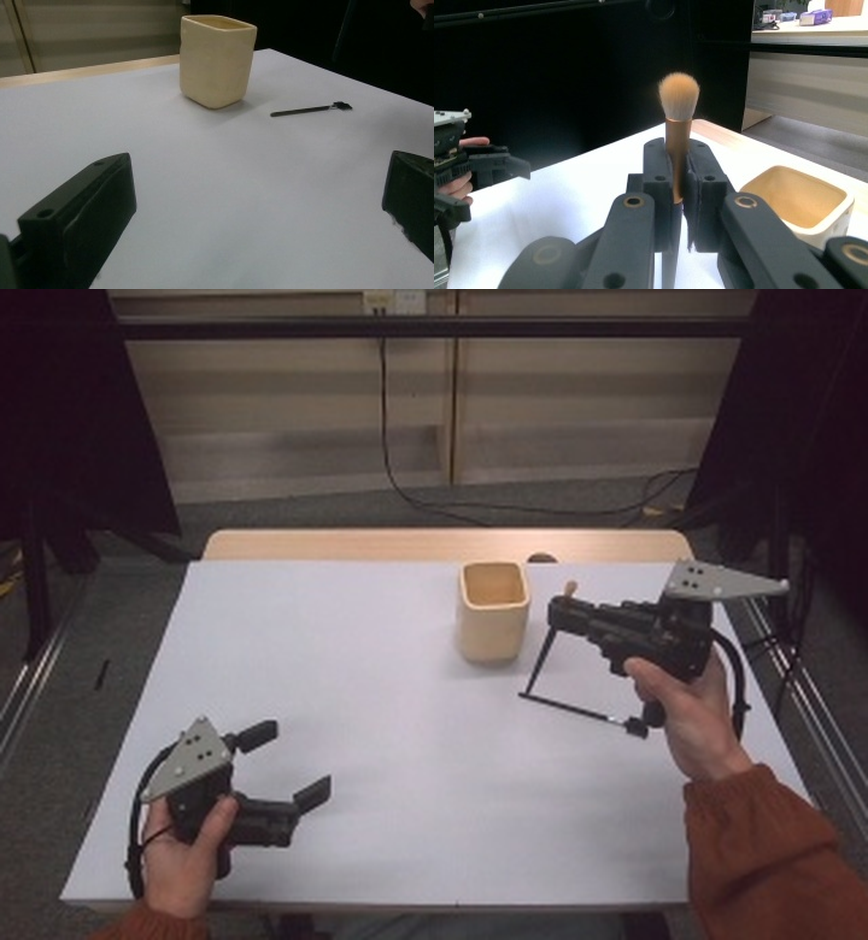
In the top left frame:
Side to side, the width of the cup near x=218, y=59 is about 9.8 centimeters.
